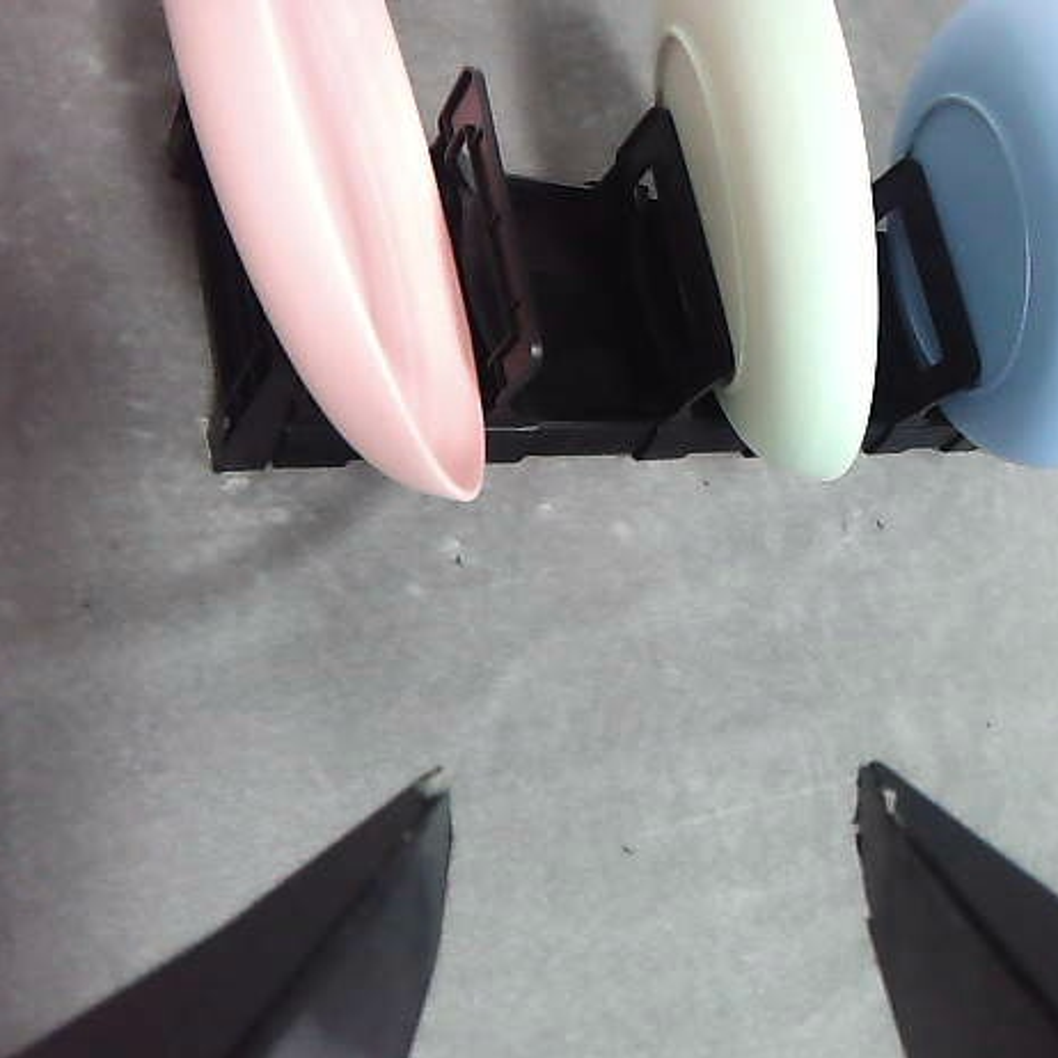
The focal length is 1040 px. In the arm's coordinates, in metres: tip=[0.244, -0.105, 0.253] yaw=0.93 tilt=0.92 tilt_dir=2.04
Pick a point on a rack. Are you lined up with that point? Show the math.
Rack: pixel (582, 301)
Where the gripper would land if lowered vertically: (264, 948)
Error right in the image ≈ 0.080 m
Error up in the image ≈ 0.243 m
Image right, in the arm's axes = (cos(yaw), sin(yaw)) = (cos(0.93), sin(0.93)) = (0.598, 0.802)
Image up, in the arm's axes = (-sin(yaw), cos(yaw)) = (-0.802, 0.598)
Move = error right × image right + error up × image up = 0.080 × (0.598, 0.802) + 0.243 × (-0.802, 0.598) = (-0.147, 0.209) m
Goal = tip + move = (0.244, -0.105) + (-0.147, 0.209) = (0.097, 0.104) m
Length of the move = √((-0.147)² + 0.209²) = 0.256 m
Lined up (within 0.02 m)? 0.256 ≥ 0.02, so no
